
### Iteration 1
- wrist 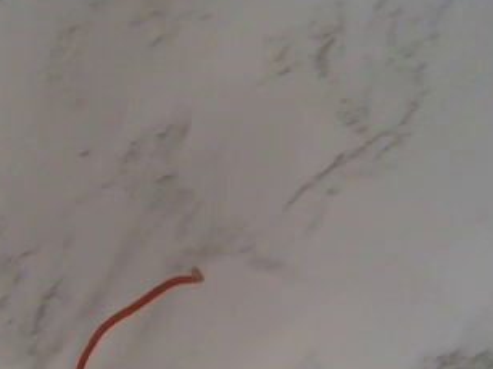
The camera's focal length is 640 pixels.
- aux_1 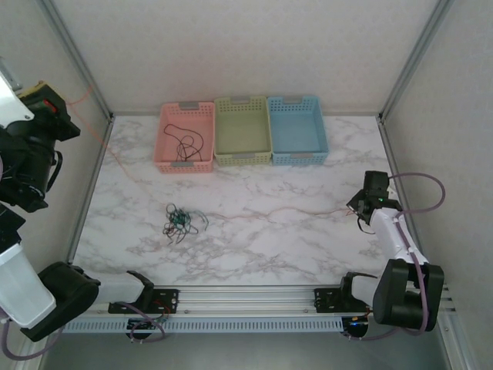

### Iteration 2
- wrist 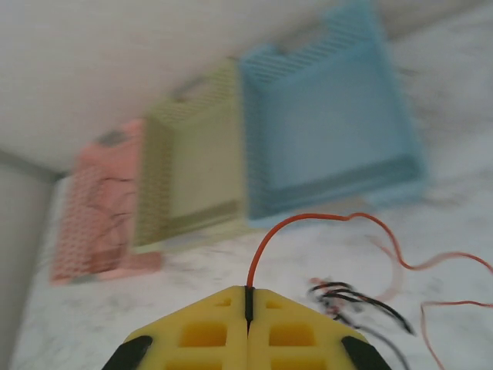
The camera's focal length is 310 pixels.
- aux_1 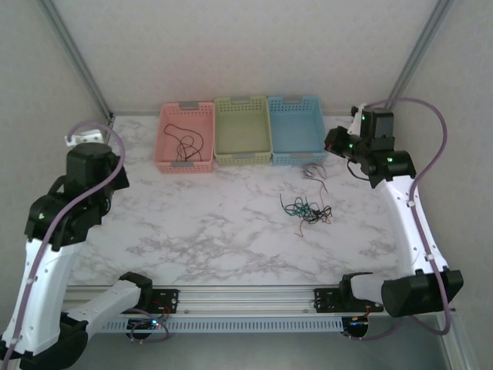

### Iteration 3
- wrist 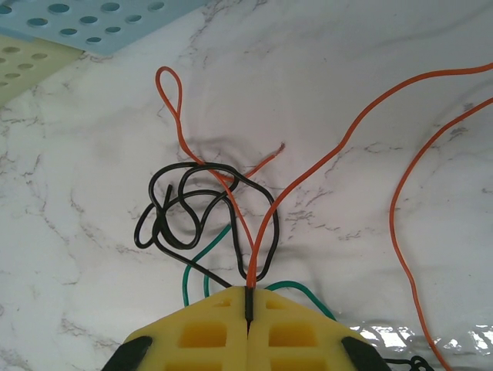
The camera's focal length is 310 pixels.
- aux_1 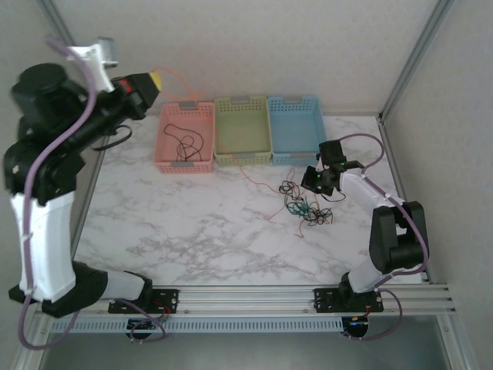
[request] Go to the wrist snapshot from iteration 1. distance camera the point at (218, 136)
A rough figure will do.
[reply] It's about 167 mm away.
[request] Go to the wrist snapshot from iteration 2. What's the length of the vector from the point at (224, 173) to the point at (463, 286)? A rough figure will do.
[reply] It's about 365 mm.
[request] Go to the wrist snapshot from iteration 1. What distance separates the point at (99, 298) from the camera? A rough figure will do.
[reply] That's 160 mm.
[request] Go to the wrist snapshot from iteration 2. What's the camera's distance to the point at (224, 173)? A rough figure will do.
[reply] Estimated at 528 mm.
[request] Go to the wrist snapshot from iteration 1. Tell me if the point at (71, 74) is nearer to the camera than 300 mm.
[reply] Yes
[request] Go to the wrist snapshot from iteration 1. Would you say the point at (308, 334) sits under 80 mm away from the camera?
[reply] No
